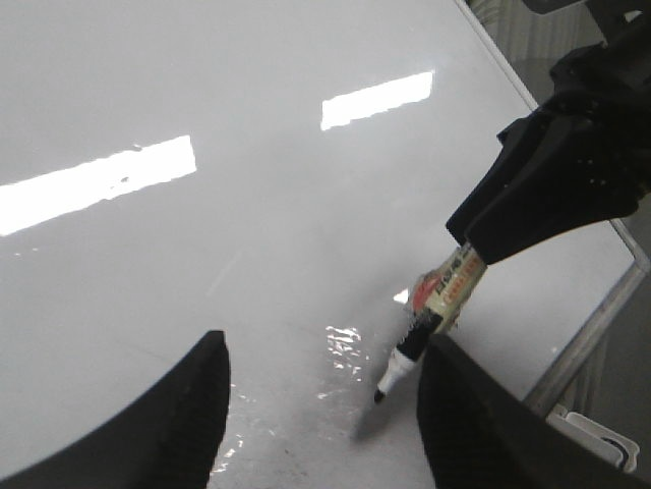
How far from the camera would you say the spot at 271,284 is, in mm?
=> Close to 284 millimeters.
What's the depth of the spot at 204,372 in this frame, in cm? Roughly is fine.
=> Maybe 9 centimeters.
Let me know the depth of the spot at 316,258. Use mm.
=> I'd estimate 309 millimeters.
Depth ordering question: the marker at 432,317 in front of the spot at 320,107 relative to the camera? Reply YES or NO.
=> YES
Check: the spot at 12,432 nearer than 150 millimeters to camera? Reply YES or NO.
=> NO
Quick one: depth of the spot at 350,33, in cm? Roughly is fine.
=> Roughly 45 centimeters.
